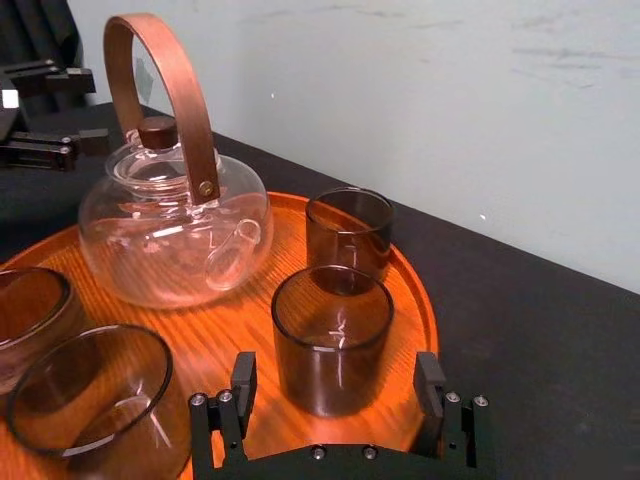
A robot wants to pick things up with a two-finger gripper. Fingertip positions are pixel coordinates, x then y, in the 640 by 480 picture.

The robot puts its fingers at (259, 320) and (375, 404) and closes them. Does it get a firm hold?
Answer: Yes

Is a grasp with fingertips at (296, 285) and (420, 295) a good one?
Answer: No

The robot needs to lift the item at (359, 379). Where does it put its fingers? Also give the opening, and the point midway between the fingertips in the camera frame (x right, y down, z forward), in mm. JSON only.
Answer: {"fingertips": [[254, 338], [406, 345]], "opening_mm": 86, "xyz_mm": [4, 55, 224]}

